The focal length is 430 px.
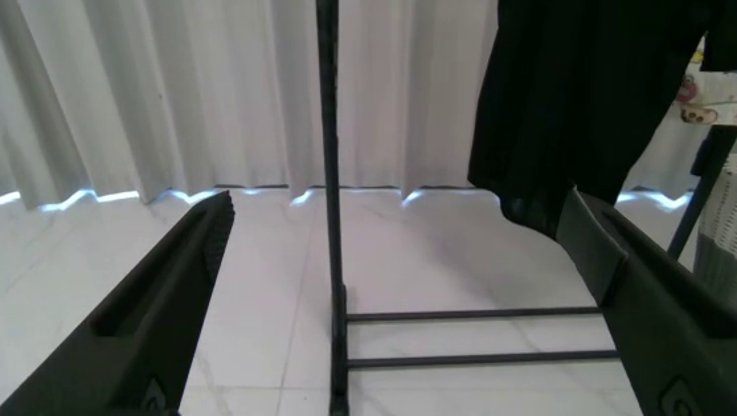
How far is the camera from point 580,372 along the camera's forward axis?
37.27 inches

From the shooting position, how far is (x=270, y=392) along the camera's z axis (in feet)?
2.89

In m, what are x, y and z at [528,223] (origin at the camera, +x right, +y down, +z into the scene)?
(0.325, 0.032, 0.870)

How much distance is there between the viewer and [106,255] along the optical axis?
1273 millimetres

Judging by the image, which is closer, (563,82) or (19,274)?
(563,82)

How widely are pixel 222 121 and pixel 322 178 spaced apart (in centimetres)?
40.4

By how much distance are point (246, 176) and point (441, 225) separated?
2.454 feet

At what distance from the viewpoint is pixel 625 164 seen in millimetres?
706

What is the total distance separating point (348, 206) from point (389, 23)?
620mm

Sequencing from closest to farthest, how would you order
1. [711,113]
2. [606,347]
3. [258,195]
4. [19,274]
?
[711,113], [606,347], [19,274], [258,195]

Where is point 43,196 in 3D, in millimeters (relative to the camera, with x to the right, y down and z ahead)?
(-1147, -40, 1476)

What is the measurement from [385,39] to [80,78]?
3.217 feet

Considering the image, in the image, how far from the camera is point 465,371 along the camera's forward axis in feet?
3.08

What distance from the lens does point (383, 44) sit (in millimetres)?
1362

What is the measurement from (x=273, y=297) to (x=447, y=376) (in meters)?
0.49

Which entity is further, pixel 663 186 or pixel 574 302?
pixel 663 186

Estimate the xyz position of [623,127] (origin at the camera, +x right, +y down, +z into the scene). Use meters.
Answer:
(0.406, -0.127, 0.684)

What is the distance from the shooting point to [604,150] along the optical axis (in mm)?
715

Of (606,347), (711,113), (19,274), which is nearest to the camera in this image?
(711,113)

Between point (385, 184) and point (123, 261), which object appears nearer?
point (123, 261)

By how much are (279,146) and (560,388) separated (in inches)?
45.02

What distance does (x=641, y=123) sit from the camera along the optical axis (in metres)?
0.67

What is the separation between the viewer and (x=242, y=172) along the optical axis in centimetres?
161.0
